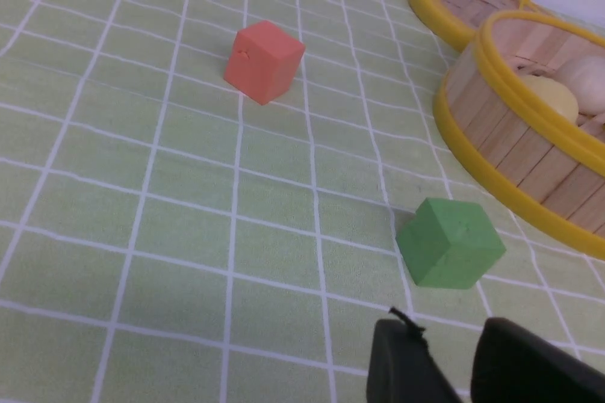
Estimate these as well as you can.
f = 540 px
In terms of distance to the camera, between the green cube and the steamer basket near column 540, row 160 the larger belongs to the steamer basket.
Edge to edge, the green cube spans 2 inches.
